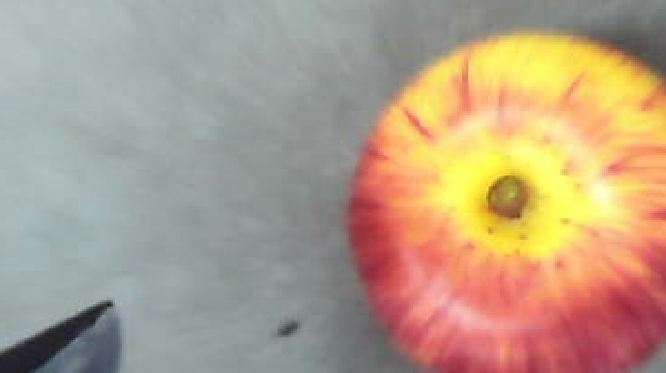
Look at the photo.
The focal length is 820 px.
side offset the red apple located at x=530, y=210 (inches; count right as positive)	0.8
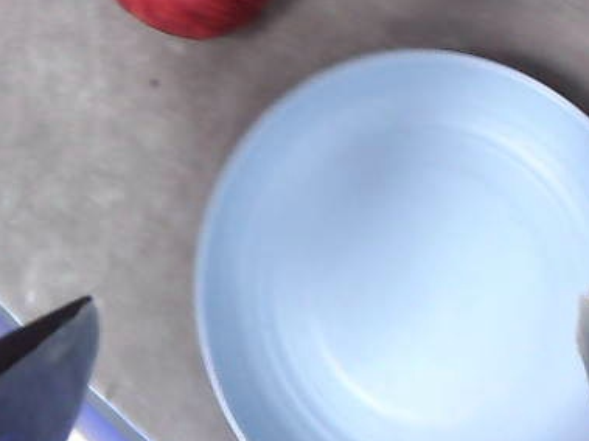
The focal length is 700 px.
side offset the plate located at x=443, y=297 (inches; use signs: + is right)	1.7
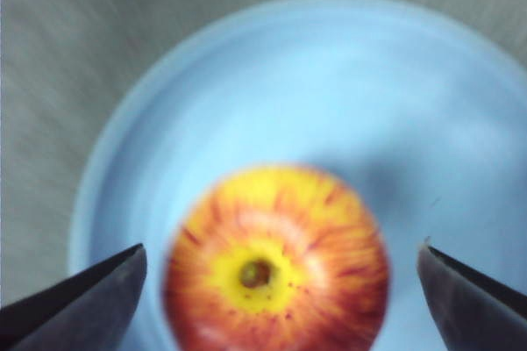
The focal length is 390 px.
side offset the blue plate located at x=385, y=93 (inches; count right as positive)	1.8
